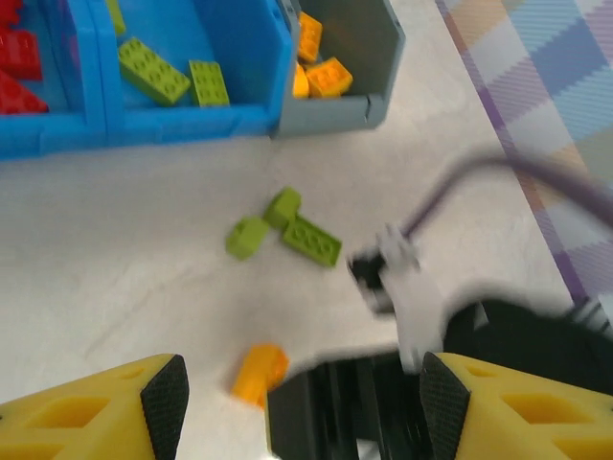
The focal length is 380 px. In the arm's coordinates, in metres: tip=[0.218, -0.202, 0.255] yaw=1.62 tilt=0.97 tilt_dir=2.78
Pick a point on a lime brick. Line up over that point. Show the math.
Lime brick: pixel (144, 67)
Going straight down, the gripper lands at: (145, 387)
Offset right in the picture ~ -0.046 m
Offset up in the picture ~ 0.267 m
Picture right, in the arm's axes = (cos(yaw), sin(yaw)) = (cos(1.62), sin(1.62)) = (-0.049, 0.999)
Picture up, in the arm's axes = (-sin(yaw), cos(yaw)) = (-0.999, -0.049)
Move = offset right * picture right + offset up * picture up = -0.046 * (-0.049, 0.999) + 0.267 * (-0.999, -0.049) = (-0.264, -0.059) m
New position = tip + move = (0.218, -0.202) + (-0.264, -0.059) = (-0.046, -0.261) m
Distance to move = sqrt((-0.264)**2 + (-0.059)**2) = 0.271 m
Lined up before the move (within 0.02 m)? 0.271 >= 0.02, so no
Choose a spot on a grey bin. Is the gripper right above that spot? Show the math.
Grey bin: pixel (362, 35)
Going straight down, the gripper lands at: (145, 387)
Offset right in the picture ~ 0.169 m
Offset up in the picture ~ 0.375 m
Picture right, in the arm's axes = (cos(yaw), sin(yaw)) = (cos(1.62), sin(1.62)) = (-0.049, 0.999)
Picture up, in the arm's axes = (-sin(yaw), cos(yaw)) = (-0.999, -0.049)
Move = offset right * picture right + offset up * picture up = 0.169 * (-0.049, 0.999) + 0.375 * (-0.999, -0.049) = (-0.383, 0.150) m
New position = tip + move = (0.218, -0.202) + (-0.383, 0.150) = (-0.165, -0.052) m
Distance to move = sqrt((-0.383)**2 + 0.150**2) = 0.411 m
Lined up (within 0.02 m)? 0.411 >= 0.02, so no
